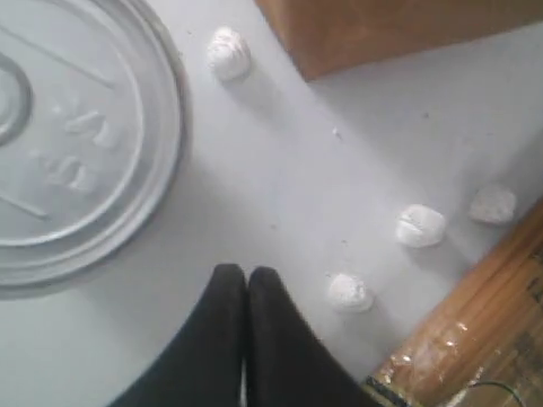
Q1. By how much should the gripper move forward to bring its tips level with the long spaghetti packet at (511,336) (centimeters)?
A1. 9.4

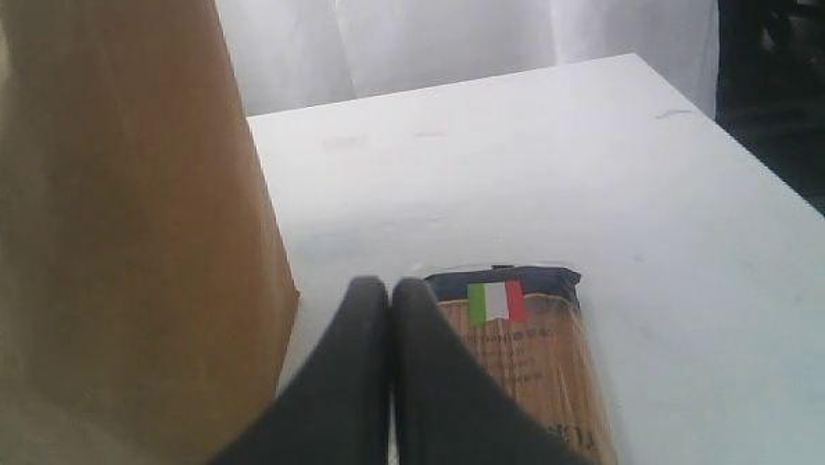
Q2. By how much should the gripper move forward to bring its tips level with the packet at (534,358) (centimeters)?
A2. 17.7

